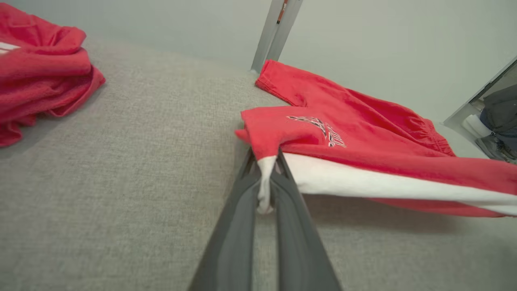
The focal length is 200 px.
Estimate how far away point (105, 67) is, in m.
0.212
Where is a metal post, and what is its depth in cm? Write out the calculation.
Position in the image: (276, 32)
Endpoints: (262, 29), (286, 39)
Size in pixels = sqrt((286 - 262)**2 + (39 - 29)**2) = 26 px
Actual size ~ 7.6 cm
Depth = focal length * actual size / size in pixels = 200 * 7.6 / 26 = 58.5 cm
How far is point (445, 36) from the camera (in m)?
0.628
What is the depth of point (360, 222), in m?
0.171
